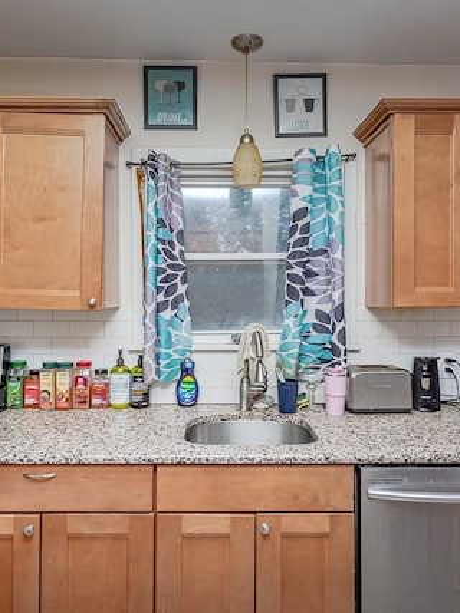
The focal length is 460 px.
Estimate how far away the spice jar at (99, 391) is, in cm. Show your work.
Opposite edges: (99, 368), (99, 408)
Physical size ≈ 17.4 cm
Size in the image = 408 - 368 = 40 px
Depth = focal length * physical size / size in the image = 460 * 17.4 / 40 = 200.1 cm
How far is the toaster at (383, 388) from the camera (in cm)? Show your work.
Opposite edges: (346, 388), (412, 388)
Physical size ≈ 27.1 cm
Size in the image = 412 - 346 = 66 px
Depth = focal length * physical size / size in the image = 460 * 27.1 / 66 = 188.9 cm
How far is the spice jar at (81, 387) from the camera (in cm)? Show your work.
Opposite edges: (83, 359), (81, 408)
Physical size ≈ 21.2 cm
Size in the image = sqrt((83 - 81)^2 + (408 - 359)^2) = 49 px
Depth = focal length * physical size / size in the image = 460 * 21.2 / 49 = 199.0 cm
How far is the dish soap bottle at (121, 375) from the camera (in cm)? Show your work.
Opposite edges: (119, 349), (119, 409)
Physical size ≈ 25.8 cm
Size in the image = 409 - 349 = 60 px
Depth = focal length * physical size / size in the image = 460 * 25.8 / 60 = 197.8 cm
